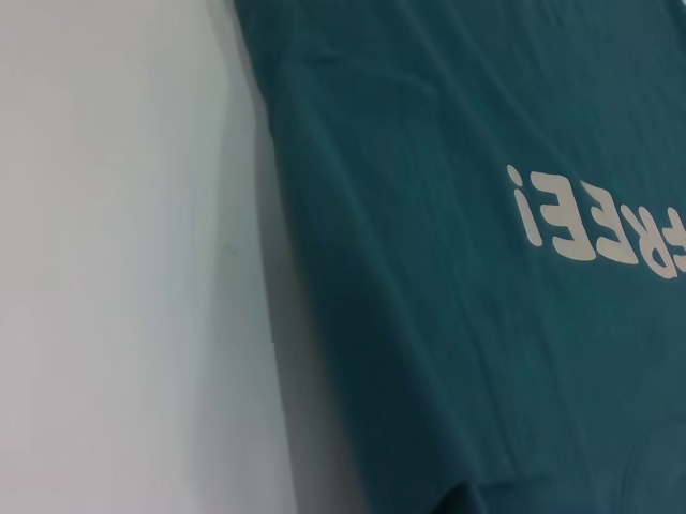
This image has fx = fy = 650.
depth of point x=433, y=125: 318 mm
nearer item, point x=675, y=296 vs point x=127, y=17: point x=127, y=17
point x=158, y=95 z-depth: 246 mm
point x=354, y=316–point x=675, y=296 distance: 250 mm
point x=364, y=134 vs point x=354, y=316 farther: point x=364, y=134
